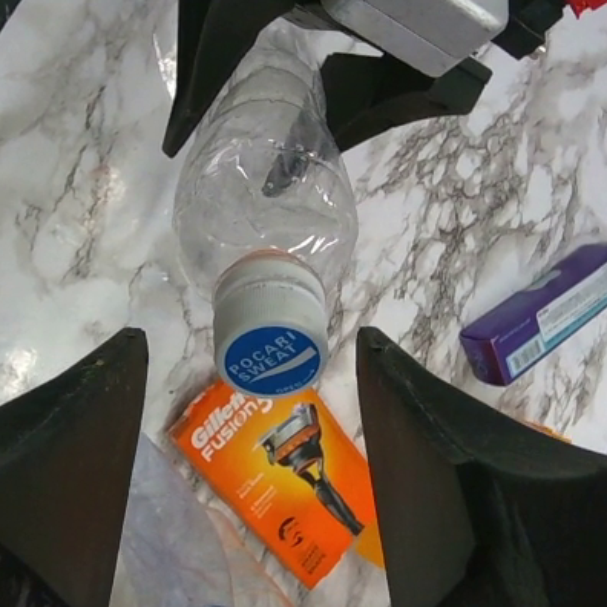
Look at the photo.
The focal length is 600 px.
The orange box at (278,459) is roughly 99 mm across.
